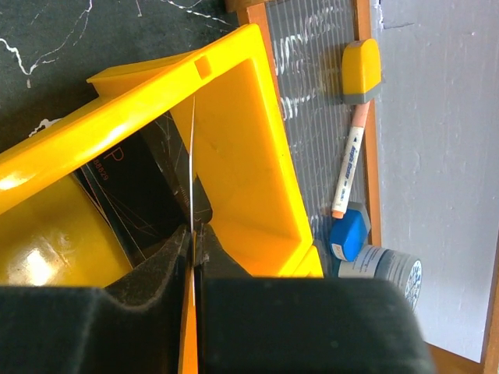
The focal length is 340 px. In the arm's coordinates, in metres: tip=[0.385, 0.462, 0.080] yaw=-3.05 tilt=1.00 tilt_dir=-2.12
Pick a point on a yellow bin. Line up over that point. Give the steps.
Yellow bin: at (6, 227)
Where the gripper would land: (145, 217)
Error right in the image ≈ -0.060 m
Error up in the image ≈ 0.002 m
Image right, in the arm's axes = (cos(yaw), sin(yaw)) = (cos(-3.05), sin(-3.05)) = (-0.996, -0.091)
Image up, in the arm's axes = (-sin(yaw), cos(yaw)) = (0.091, -0.996)
Move = error right × image right + error up × image up = -0.060 × (-0.996, -0.091) + 0.002 × (0.091, -0.996) = (0.060, 0.003) m
Target = tip + move = (0.385, 0.462) + (0.060, 0.003) = (0.445, 0.465) m
Distance to move = √(0.060² + 0.003²) = 0.060 m
Lined up already (within 0.02 m)? 0.060 ≥ 0.02, so no
